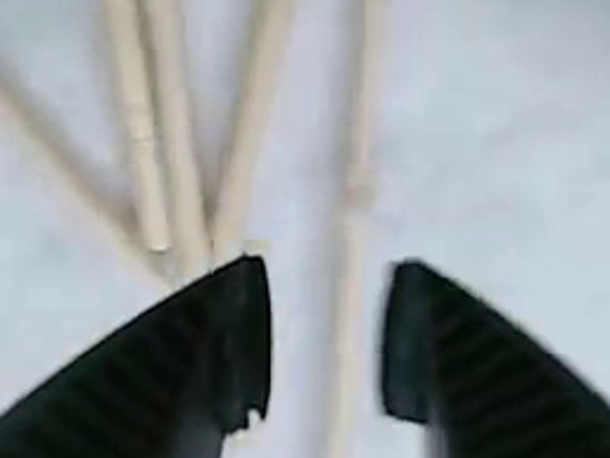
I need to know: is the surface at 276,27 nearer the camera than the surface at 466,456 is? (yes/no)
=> no
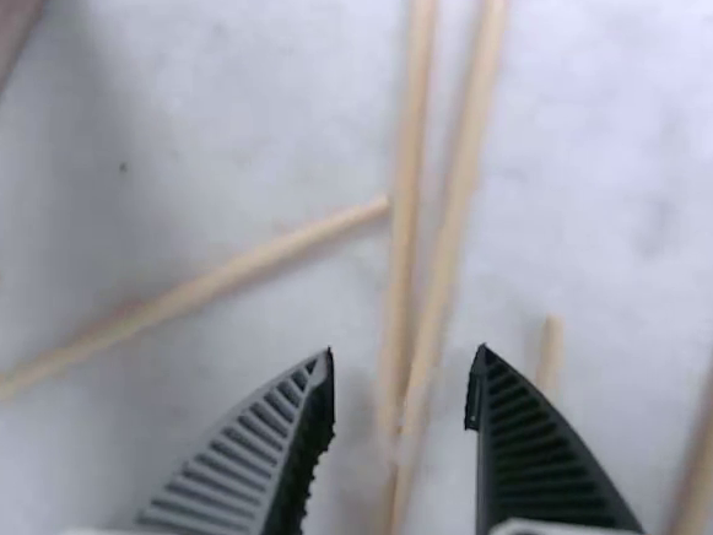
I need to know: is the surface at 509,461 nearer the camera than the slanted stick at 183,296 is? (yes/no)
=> yes
